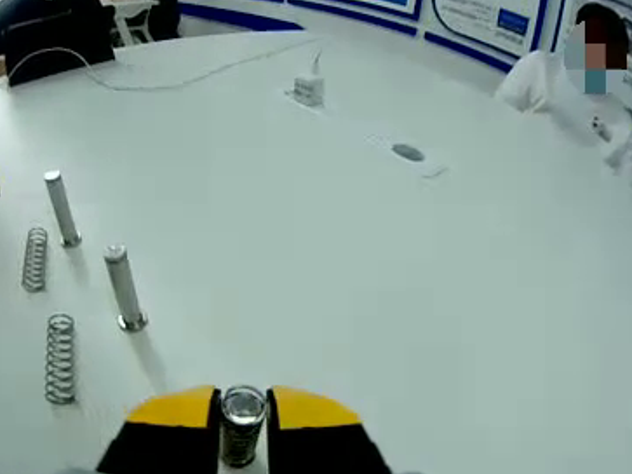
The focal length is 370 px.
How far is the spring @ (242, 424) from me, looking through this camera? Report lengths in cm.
10.9
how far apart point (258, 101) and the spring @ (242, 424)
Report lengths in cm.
44.9
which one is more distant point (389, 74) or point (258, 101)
point (389, 74)
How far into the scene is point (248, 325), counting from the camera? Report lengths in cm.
20.7
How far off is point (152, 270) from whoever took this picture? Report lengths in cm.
22.3
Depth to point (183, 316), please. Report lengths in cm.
20.2
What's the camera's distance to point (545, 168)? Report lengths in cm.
51.5
